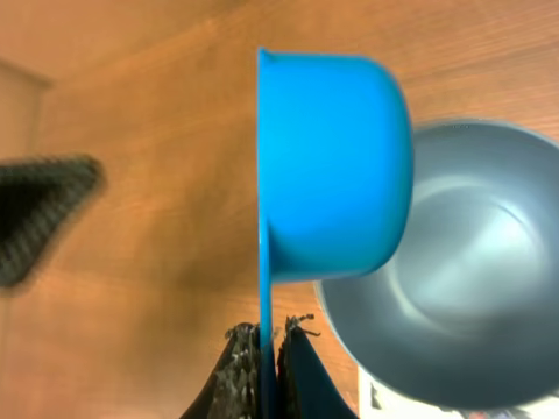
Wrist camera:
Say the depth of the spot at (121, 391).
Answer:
49.3 centimeters
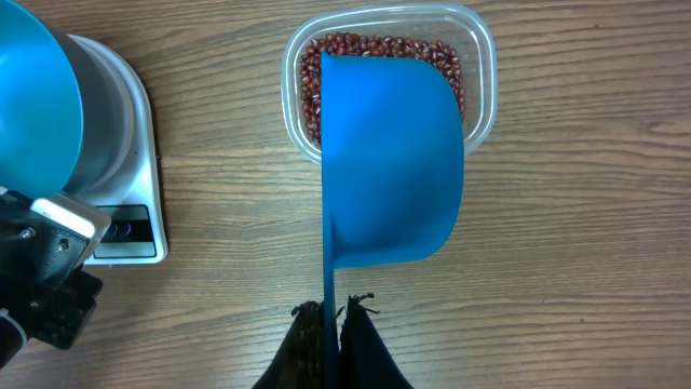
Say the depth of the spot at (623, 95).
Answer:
32.0 centimeters
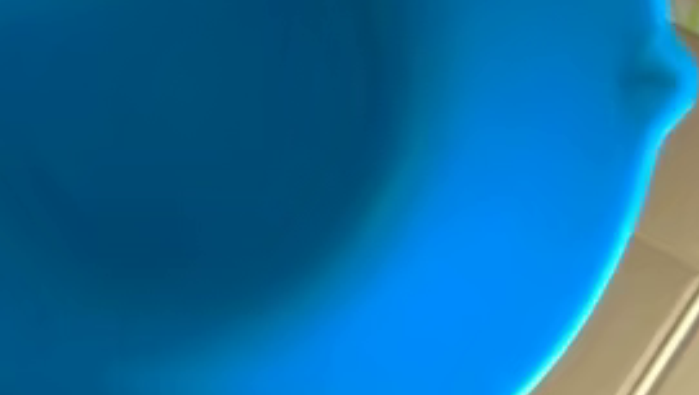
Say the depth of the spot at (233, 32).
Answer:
11.9 centimeters
